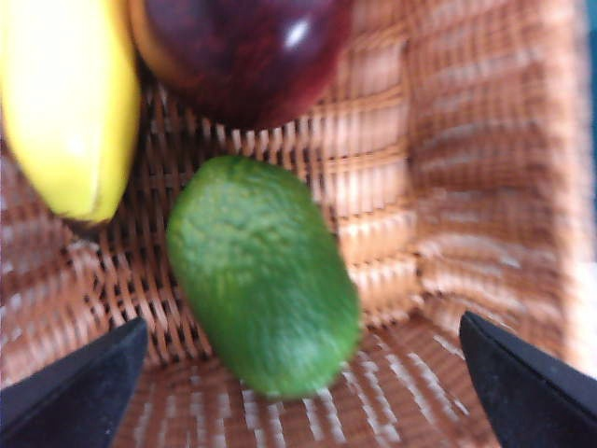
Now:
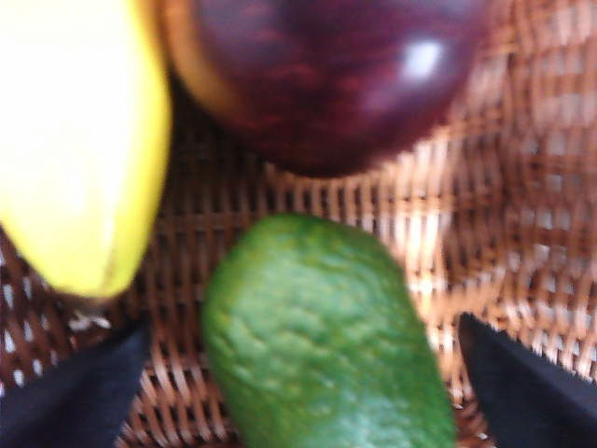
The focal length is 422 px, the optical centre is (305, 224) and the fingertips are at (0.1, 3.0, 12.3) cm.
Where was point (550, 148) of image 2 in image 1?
[437, 111]
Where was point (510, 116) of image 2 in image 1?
[408, 90]
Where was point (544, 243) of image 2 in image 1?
[440, 185]
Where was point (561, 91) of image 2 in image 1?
[439, 65]
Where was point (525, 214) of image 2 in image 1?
[424, 165]
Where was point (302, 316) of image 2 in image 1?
[228, 212]
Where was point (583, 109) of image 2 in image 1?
[454, 77]
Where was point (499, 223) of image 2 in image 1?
[407, 175]
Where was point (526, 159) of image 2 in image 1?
[422, 122]
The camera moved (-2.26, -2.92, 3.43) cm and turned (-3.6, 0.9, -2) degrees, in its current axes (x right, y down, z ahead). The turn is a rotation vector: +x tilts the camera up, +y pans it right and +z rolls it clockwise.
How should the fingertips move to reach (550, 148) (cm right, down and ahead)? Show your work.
Same point in image 1: (437, 111)
Lens distortion: small
Corrected for the turn = (437, 111) rotated by (3.6, -0.9, 2) degrees = (437, 87)
Parallax in x = 437 - 550 = -113 px
Pixels from centre = 437 - 305 = 132 px
Depth = (focal length * move right - pixels from centre * move ahead) / parallax = (422 * (-2.26) - 132 * 3.43) / (-113) = (-953.72 - 452.76) / (-113) = -1406.48 / (-113) = 12.4 cm
Right of the camera = (x - centre x) * depth / focal length = (550 - 305) * 12.4 / 422 = 7.2 cm
Down from the camera = (y - centre y) * depth / focal length = (148 - 224) * 12.4 / 422 = -2.2 cm
From the fingertips = (right, down, depth) - fingertips = (7.2, -2.2, 12.4) - (0.1, 3.0, 12.3) = (7.1, -5.2, 0.1) cm
Would the fingertips close on that exact spot? no
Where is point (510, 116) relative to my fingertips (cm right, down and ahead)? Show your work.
Same point in image 1: (408, 90)
Lens distortion: small
Corrected for the turn = (408, 90) rotated by (3.6, -0.9, 2) degrees = (408, 64)
Parallax in x = 408 - 510 = -102 px
Pixels from centre = 408 - 305 = 103 px
Depth = (focal length * move right - pixels from centre * move ahead) / parallax = (422 * (-2.26) - 103 * 3.43) / (-102) = (-953.72 - 353.29) / (-102) = -1307.01 / (-102) = 12.8 cm
Right of the camera = (x - centre x) * depth / focal length = (510 - 305) * 12.8 / 422 = 6.2 cm
Down from the camera = (y - centre y) * depth / focal length = (116 - 224) * 12.8 / 422 = -3.3 cm
From the fingertips = (right, down, depth) - fingertips = (6.2, -3.3, 12.8) - (0.1, 3.0, 12.3) = (6.1, -6.3, 0.5) cm
Would the fingertips close on that exact spot? no
